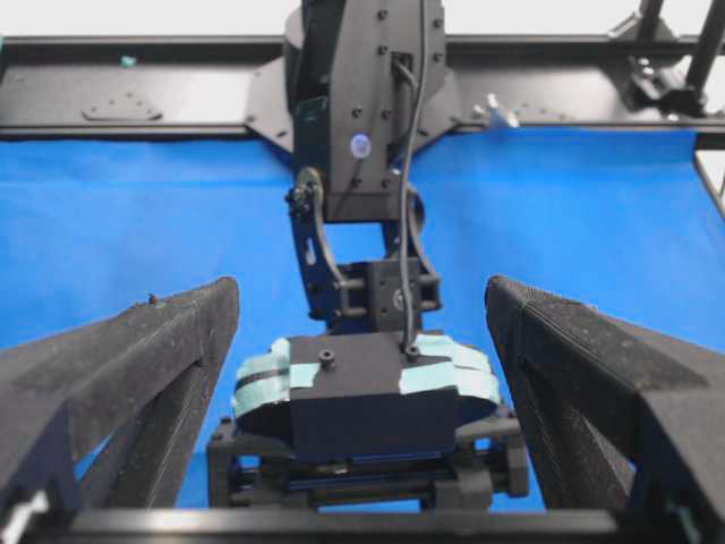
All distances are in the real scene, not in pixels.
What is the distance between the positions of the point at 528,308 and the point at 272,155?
480 mm

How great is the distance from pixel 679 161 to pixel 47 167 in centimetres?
51.9

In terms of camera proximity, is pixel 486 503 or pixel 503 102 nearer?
pixel 486 503

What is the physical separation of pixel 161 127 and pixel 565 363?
554 millimetres

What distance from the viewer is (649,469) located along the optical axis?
0.087m

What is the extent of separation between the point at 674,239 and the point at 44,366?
521mm

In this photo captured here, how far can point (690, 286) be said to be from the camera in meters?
0.505

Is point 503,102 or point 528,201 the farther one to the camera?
point 503,102

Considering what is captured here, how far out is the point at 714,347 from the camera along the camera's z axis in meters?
0.466

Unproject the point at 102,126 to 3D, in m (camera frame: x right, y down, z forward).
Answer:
(-0.211, -0.121, 0.615)

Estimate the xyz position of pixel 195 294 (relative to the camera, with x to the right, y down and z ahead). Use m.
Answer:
(-0.032, 0.005, 0.147)

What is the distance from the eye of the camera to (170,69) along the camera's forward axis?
702 mm

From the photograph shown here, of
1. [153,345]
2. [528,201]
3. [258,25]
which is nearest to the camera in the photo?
[153,345]

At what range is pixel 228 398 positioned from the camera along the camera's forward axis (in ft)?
1.440

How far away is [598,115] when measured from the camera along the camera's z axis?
2.133ft

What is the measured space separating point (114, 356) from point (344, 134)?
207 millimetres

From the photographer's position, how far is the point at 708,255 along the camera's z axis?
52.6 centimetres

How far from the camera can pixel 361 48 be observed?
0.985 feet

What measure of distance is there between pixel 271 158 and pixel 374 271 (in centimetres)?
33.1

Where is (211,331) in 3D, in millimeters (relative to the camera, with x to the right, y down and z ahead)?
(-28, 13, 146)

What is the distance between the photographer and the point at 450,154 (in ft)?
1.944

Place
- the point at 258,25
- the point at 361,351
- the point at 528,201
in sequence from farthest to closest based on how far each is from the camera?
1. the point at 258,25
2. the point at 528,201
3. the point at 361,351

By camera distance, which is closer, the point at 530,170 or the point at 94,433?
the point at 94,433
